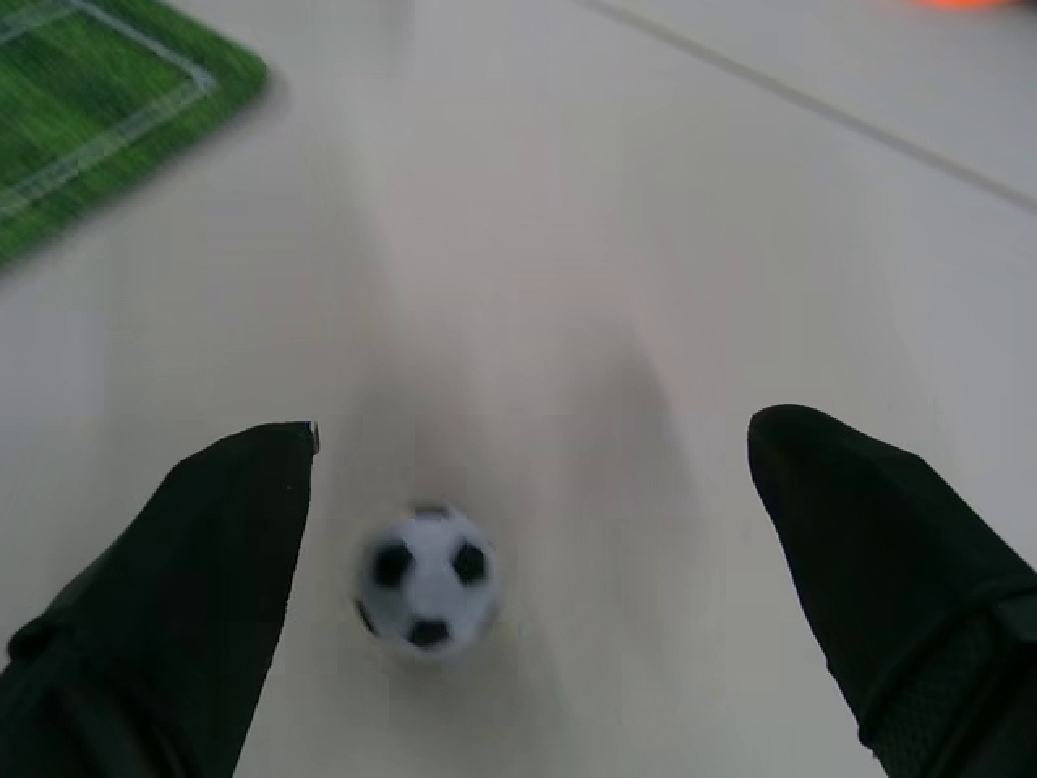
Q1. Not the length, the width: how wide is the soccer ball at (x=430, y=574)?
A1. 2.3 cm

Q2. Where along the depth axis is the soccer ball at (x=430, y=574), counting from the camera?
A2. 9.4 cm

